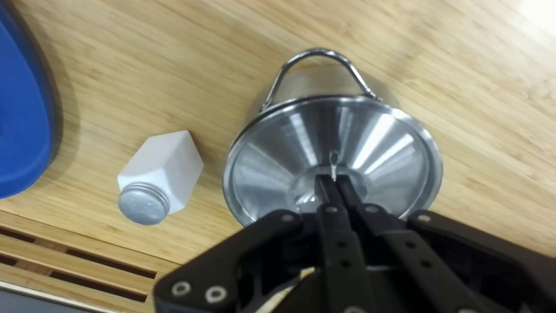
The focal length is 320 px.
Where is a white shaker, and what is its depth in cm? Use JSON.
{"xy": [159, 175], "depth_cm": 20.0}
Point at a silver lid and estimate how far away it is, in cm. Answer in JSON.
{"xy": [143, 203], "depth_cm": 19.7}
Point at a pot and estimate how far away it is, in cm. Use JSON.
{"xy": [327, 127], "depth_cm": 16.0}
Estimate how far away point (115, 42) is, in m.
0.21
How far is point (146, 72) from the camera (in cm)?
21.9
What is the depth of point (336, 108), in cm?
15.5
